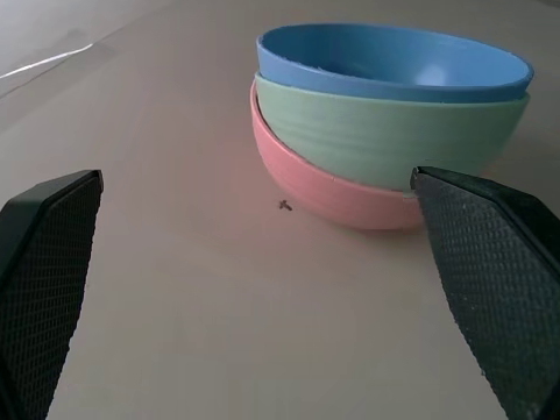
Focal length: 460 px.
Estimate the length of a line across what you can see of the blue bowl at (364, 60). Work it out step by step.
Actual span ≈ 12.2 cm
Endpoints: (258, 49), (531, 79)
Apparent span = √((531 − 258)² + (79 − 49)²) = 275 px
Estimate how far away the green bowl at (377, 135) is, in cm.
20.6
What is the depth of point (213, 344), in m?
0.198
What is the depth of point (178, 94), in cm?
34.3
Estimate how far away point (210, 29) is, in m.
0.431
